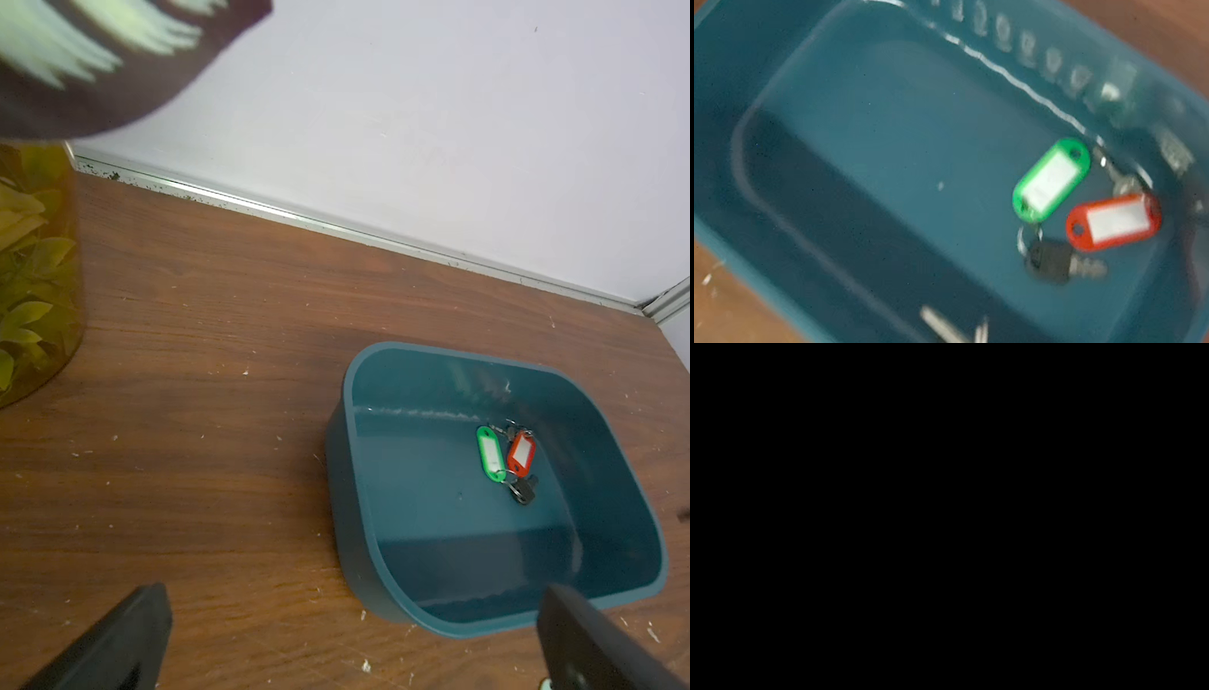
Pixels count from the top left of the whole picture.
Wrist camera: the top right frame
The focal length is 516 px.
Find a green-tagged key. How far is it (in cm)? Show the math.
Position in the image: (1053, 180)
Opposite edges: (1018, 216), (1085, 145)
Apparent span = sqrt((1085 - 1018)^2 + (216 - 145)^2) = 98 px
True span: about 5.2 cm
Distance = focal length * true span / apparent span = 516 * 5.2 / 98 = 27.4 cm
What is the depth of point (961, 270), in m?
0.268
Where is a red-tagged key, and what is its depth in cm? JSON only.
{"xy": [1114, 222], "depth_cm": 26.6}
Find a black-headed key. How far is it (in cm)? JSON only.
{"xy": [1053, 264], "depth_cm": 26.3}
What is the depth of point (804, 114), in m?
0.297
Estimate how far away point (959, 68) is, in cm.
30.2
